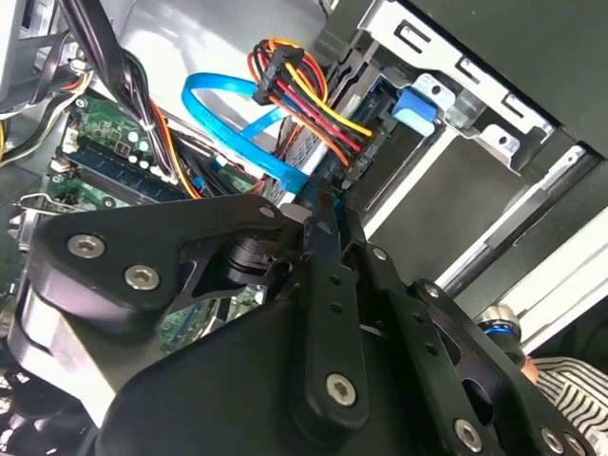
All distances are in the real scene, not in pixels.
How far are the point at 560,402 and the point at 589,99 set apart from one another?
732mm

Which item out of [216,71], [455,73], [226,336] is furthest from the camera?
[216,71]

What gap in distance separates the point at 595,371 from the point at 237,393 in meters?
0.79

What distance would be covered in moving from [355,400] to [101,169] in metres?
0.28

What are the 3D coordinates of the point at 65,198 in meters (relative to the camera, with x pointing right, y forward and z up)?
(-0.199, 0.313, 0.024)

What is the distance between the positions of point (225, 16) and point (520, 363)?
1.360 ft

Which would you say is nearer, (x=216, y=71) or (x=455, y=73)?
(x=455, y=73)

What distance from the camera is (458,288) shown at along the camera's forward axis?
0.563ft

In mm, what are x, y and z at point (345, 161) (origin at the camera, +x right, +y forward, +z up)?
(18, 155, 26)

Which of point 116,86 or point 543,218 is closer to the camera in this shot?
point 543,218

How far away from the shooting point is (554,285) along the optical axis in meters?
0.40

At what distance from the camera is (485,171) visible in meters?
0.20

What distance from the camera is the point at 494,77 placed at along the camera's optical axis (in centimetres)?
12.7

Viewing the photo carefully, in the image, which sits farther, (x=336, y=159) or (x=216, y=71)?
(x=216, y=71)

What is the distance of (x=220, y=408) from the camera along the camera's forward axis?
2.33 inches

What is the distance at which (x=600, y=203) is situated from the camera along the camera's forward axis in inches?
5.75

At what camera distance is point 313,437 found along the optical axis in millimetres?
60

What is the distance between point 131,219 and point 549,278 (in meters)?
0.43

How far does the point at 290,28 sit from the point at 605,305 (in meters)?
0.70

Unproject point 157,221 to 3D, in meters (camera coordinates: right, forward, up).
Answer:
(-0.033, 0.086, 0.001)

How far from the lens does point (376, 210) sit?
17.1 cm

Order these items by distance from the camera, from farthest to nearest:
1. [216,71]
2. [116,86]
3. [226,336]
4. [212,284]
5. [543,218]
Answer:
[216,71] → [116,86] → [543,218] → [212,284] → [226,336]

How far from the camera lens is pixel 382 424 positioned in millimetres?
69
